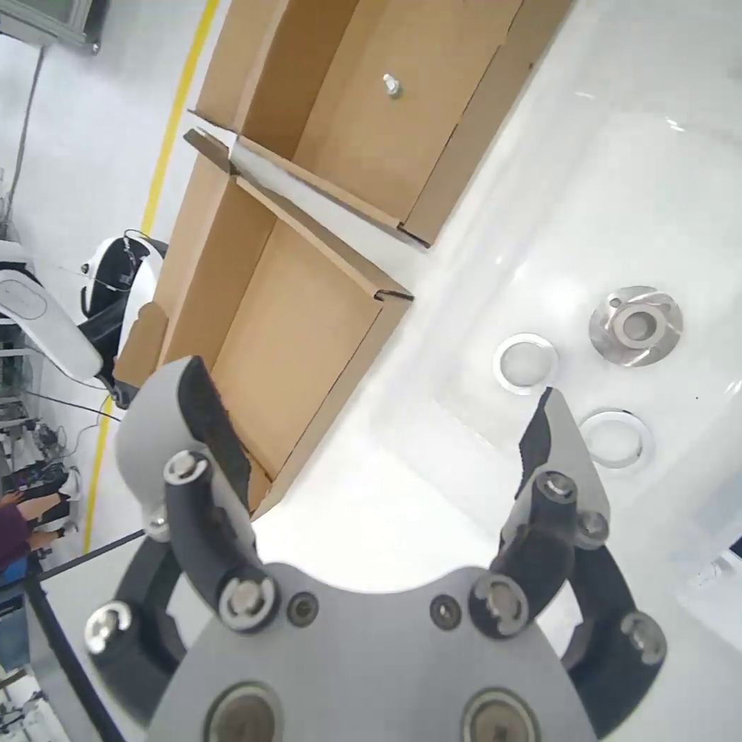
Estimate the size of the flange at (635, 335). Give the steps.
Physical size: about 5.6 cm
Endpoints: (635, 286), (635, 367)
Size in pixels = 367 - 286 = 81 px
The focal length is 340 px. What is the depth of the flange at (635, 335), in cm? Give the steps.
Depth = focal length * physical size / size in pixels = 340 * 5.6 / 81 = 23.5 cm
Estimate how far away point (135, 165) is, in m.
1.750
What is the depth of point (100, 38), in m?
1.794
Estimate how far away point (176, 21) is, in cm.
147.7
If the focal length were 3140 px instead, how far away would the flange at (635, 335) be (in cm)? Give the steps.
Depth = focal length * physical size / size in pixels = 3140 * 5.6 / 81 = 217.1 cm
